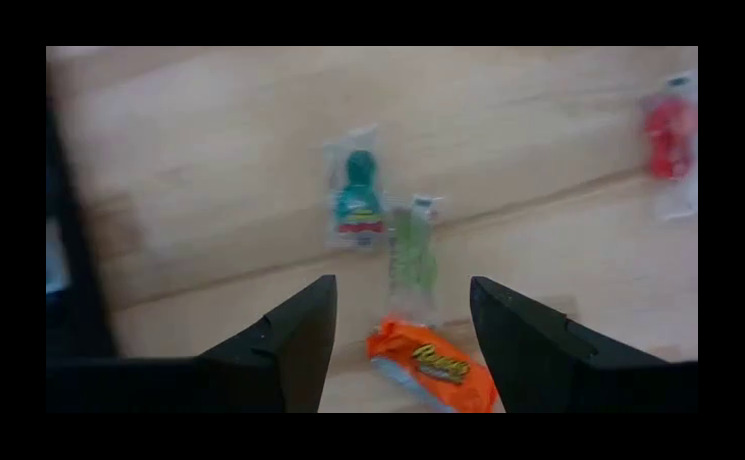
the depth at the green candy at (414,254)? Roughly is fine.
20cm.
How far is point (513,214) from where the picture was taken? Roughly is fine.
19cm.
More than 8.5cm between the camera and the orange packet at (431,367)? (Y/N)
Y.
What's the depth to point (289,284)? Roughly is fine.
20cm.
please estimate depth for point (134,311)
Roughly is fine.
21cm.
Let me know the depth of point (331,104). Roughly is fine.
20cm.
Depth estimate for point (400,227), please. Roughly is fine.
20cm.
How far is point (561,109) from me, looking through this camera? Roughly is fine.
19cm.
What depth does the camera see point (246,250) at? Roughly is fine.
20cm.
